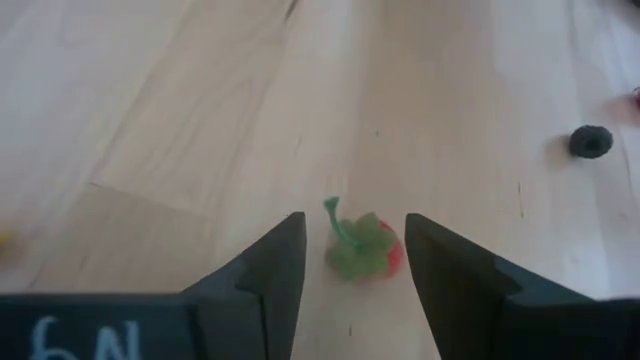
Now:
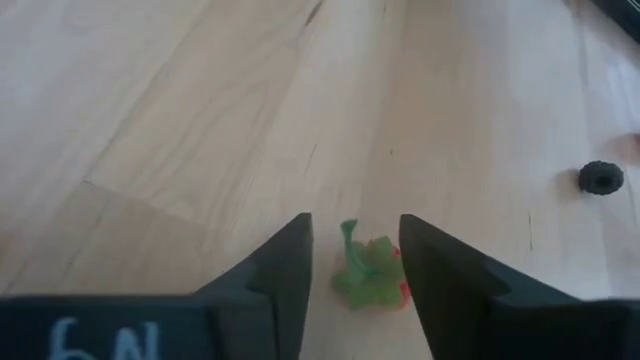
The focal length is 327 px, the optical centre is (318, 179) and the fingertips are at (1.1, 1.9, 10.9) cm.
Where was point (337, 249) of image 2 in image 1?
[328, 230]
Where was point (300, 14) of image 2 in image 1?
[279, 10]
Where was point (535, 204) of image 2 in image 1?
[525, 173]
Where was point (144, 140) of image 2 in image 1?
[141, 141]
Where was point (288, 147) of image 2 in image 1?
[276, 137]
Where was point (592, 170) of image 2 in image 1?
[581, 135]
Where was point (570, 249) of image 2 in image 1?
[562, 212]
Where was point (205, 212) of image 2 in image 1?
[204, 203]
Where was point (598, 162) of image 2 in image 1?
[586, 126]
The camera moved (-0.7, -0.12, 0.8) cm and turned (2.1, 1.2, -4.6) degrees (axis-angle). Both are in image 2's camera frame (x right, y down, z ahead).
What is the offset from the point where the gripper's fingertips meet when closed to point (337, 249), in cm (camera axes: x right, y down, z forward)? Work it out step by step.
Match in image 1: (328, 230)
Lens distortion: small
Corrected for the turn = (328, 230) rotated by (-2.1, -1.2, 4.6) degrees = (317, 243)
Disparity in x = 317 - 337 = -20 px
Pixels from centre = 317 - 318 = -1 px
Depth = (focal length × move right - pixels from centre × move ahead) / disparity = (327 × (-0.7) - (-1) × 0.8) / (-20) = (-228.9 - (-0.8)) / (-20) = -228.1 / (-20) = 11.4 cm
Right of the camera = (x - centre x) × depth / focal length = (337 - 318) × 11.4 / 327 = 0.7 cm
Down from the camera = (y - centre y) × depth / focal length = (249 - 179) × 11.4 / 327 = 2.4 cm
Offset = (right, down, depth) - fingertips = (0.7, 2.4, 11.4) - (1.1, 1.9, 10.9) = (-0.4, 0.5, 0.5) cm
Between the fingers? yes
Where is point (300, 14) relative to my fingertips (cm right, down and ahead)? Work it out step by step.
Match in image 1: (279, 10)
Lens distortion: small
Corrected for the turn = (279, 10) rotated by (-2.1, -1.2, 4.6) degrees = (286, 22)
Disparity in x = 286 - 300 = -14 px
Pixels from centre = 286 - 318 = -32 px
Depth = (focal length × move right - pixels from centre × move ahead) / disparity = (327 × (-0.7) - (-32) × 0.8) / (-14) = (-228.9 - (-25.6)) / (-14) = -203.3 / (-14) = 14.5 cm
Right of the camera = (x - centre x) × depth / focal length = (300 - 318) × 14.5 / 327 = -0.8 cm
Down from the camera = (y - centre y) × depth / focal length = (14 - 179) × 14.5 / 327 = -7.3 cm
Offset = (right, down, depth) - fingertips = (-0.8, -7.3, 14.5) - (1.1, 1.9, 10.9) = (-1.9, -9.2, 3.6) cm
Between the fingers? no
